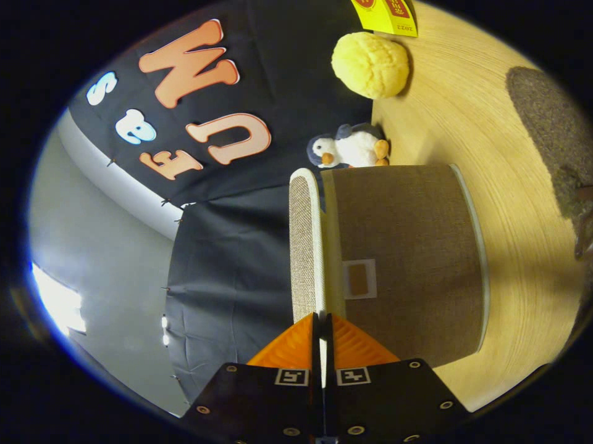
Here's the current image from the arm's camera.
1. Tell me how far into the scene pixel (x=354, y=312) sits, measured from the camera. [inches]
5.9 inches.
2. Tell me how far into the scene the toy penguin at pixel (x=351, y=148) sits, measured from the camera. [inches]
18.2 inches.
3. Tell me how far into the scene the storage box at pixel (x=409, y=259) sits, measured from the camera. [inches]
6.1 inches.
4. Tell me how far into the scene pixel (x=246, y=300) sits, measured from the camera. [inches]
35.8 inches.
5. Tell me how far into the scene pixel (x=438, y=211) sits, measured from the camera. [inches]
6.5 inches.
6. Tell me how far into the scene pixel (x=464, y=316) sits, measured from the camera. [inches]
4.9 inches.
